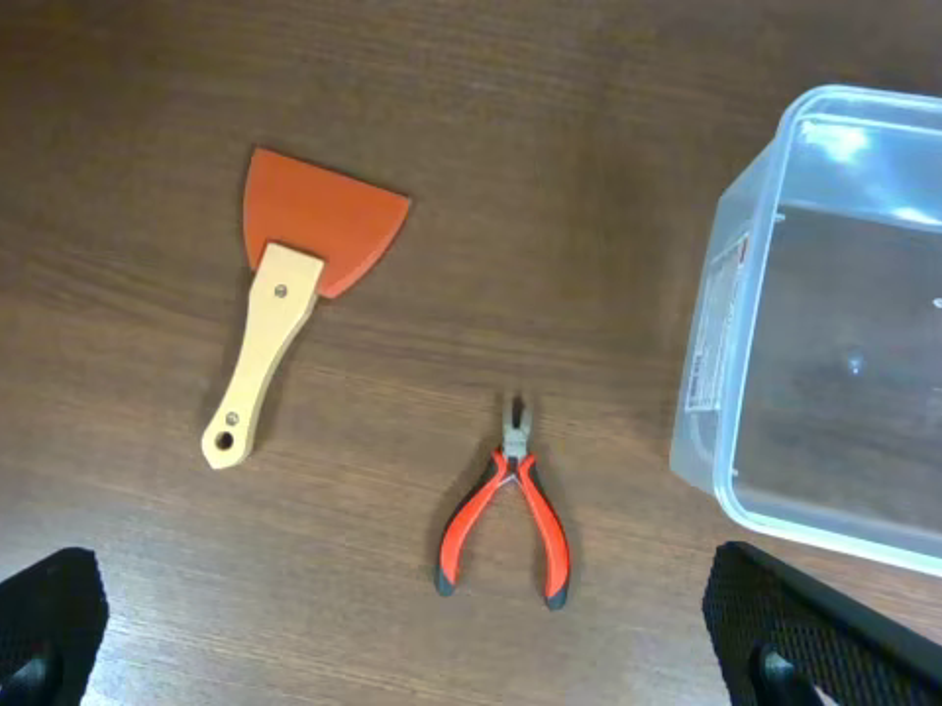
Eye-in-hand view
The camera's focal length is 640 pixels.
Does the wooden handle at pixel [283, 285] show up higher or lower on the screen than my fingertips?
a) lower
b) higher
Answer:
b)
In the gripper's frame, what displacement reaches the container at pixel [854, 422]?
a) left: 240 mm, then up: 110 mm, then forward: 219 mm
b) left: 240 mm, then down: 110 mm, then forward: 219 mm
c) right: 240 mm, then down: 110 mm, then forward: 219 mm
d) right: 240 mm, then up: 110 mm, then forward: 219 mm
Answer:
c)
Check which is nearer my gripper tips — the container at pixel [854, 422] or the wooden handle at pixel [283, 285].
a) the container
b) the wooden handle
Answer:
b)
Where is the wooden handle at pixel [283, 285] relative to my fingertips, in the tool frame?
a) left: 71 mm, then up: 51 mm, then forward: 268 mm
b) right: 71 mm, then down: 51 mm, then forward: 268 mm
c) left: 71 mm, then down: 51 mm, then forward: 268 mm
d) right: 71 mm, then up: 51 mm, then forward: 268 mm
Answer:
c)
